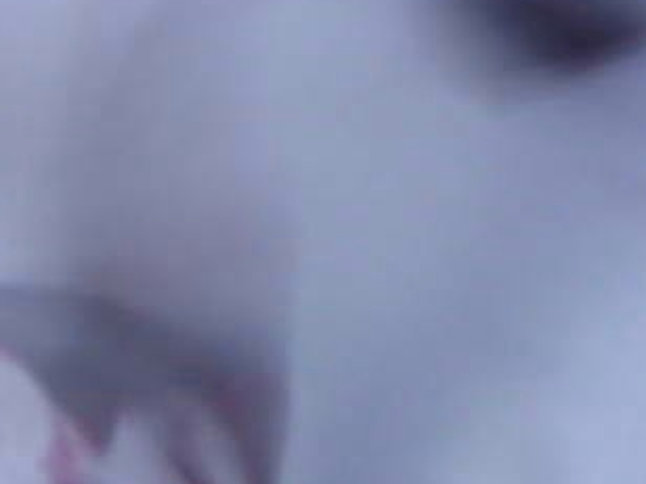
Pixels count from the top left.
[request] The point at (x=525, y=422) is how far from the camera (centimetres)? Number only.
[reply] 9.8
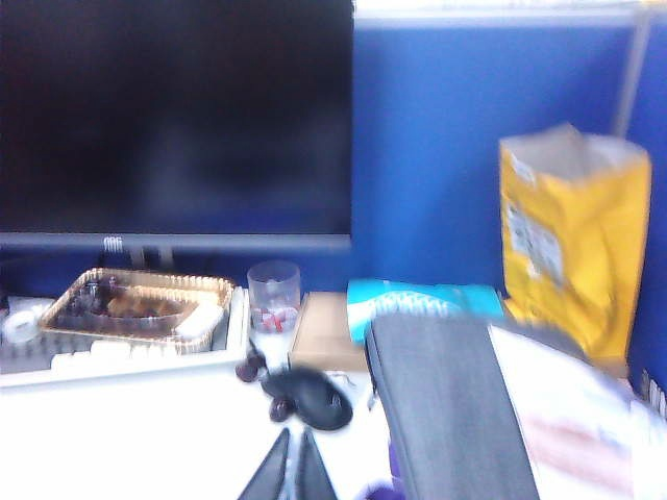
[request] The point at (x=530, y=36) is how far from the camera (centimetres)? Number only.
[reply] 66.1
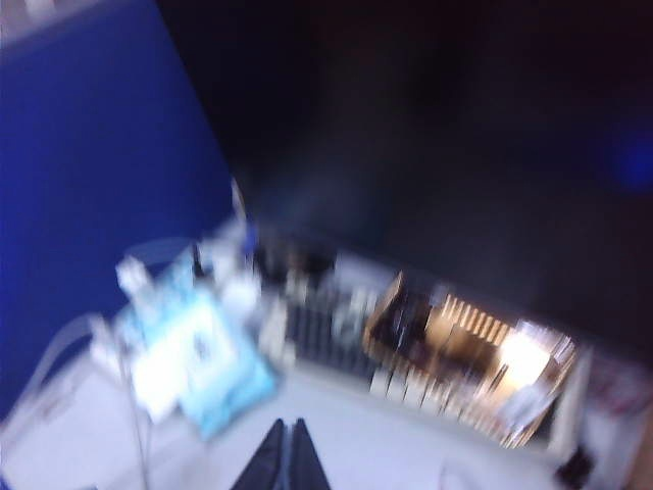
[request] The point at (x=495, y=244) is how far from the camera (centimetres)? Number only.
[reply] 43.6
